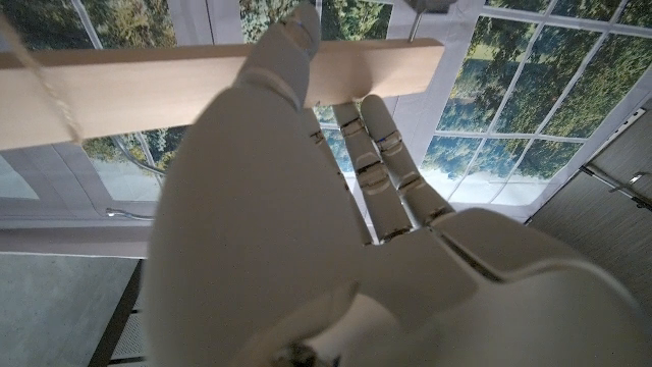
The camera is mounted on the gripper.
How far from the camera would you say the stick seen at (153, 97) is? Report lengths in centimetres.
10.6 centimetres

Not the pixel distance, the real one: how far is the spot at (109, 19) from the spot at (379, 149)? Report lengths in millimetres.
449 millimetres

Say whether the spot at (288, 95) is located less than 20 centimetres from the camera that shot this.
yes

